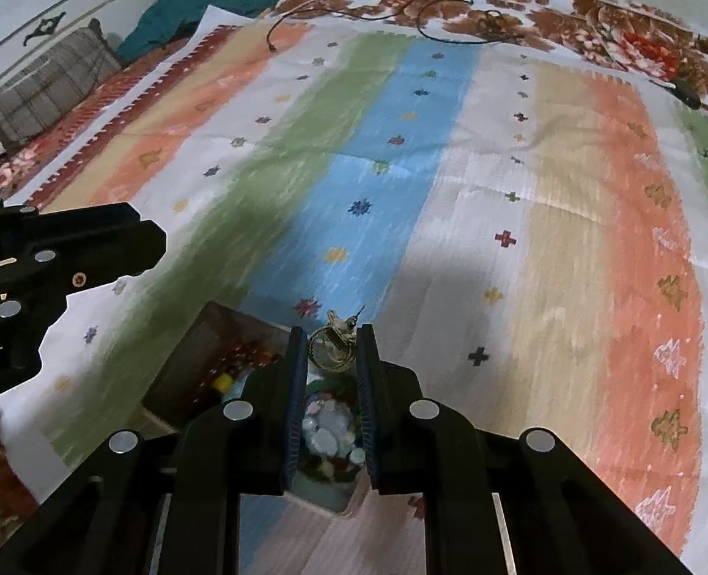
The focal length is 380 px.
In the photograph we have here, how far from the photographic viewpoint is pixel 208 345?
25.1 cm

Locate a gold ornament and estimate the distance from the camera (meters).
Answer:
(332,346), 0.124 meters

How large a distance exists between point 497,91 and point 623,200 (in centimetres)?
24.1

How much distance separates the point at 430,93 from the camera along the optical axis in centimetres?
46.1

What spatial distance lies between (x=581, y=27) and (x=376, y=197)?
670mm

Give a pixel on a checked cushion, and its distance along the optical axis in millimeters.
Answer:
[45, 90], 534 millimeters

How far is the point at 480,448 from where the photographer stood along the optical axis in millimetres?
73

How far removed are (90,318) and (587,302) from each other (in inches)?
18.17

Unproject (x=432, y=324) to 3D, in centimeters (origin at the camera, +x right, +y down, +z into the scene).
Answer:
(6.1, 2.9, 28.6)

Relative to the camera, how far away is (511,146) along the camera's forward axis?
0.386 m

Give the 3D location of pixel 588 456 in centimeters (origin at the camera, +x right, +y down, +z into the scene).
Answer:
(17.0, 12.7, 21.4)

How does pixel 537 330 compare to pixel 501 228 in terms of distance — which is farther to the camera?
pixel 501 228

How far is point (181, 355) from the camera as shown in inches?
8.90

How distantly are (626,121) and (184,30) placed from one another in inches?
36.85

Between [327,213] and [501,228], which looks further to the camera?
[327,213]

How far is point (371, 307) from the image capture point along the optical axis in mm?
302

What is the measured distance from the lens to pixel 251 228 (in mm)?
353

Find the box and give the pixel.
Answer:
(192,358)

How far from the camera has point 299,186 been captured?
15.00 inches

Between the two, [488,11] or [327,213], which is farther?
[488,11]
